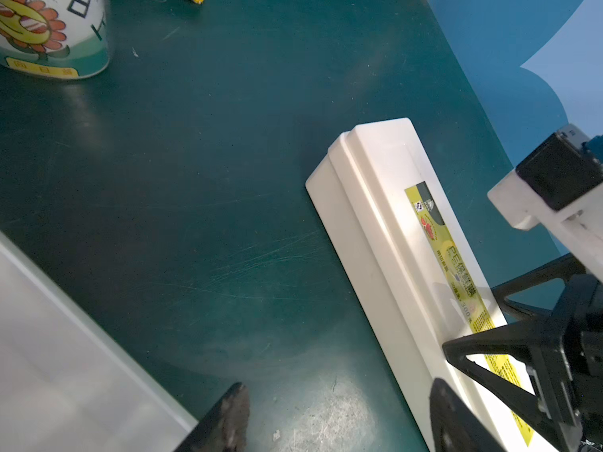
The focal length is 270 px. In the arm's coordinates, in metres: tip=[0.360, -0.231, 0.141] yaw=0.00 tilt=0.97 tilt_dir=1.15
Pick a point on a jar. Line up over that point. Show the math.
Jar: at (40, 23)
Spot straight below the gripper: (249, 363)
Offset right in the picture ≈ -0.146 m
Offset up in the picture ≈ 0.165 m
Picture right, in the arm's axes = (cos(yaw), sin(yaw)) = (cos(0.00), sin(0.00)) = (1.000, 0.000)
Picture up, in the arm's axes = (-sin(yaw), cos(yaw)) = (0.000, 1.000)
Move = offset right × picture right + offset up × picture up = -0.146 × (1.000, 0.000) + 0.165 × (0.000, 1.000) = (-0.146, 0.165) m
Goal = tip + move = (0.360, -0.231) + (-0.146, 0.165) = (0.214, -0.066) m
Length of the move = √((-0.146)² + 0.165²) = 0.220 m
Lined up already (within 0.02 m)? 0.220 ≥ 0.02, so no
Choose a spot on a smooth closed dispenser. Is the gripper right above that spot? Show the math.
Smooth closed dispenser: at (375, 222)
Spot straight below the gripper: (249, 363)
Offset right in the picture ≈ 0.071 m
Offset up in the picture ≈ 0.096 m
Picture right, in the arm's axes = (cos(yaw), sin(yaw)) = (cos(0.00), sin(0.00)) = (1.000, 0.000)
Picture up, in the arm's axes = (-sin(yaw), cos(yaw)) = (0.000, 1.000)
Move = offset right × picture right + offset up × picture up = 0.071 × (1.000, 0.000) + 0.096 × (0.000, 1.000) = (0.071, 0.096) m
Goal = tip + move = (0.360, -0.231) + (0.071, 0.096) = (0.431, -0.135) m
Length of the move = √(0.071² + 0.096²) = 0.119 m
Lined up (within 0.02 m)? 0.119 ≥ 0.02, so no
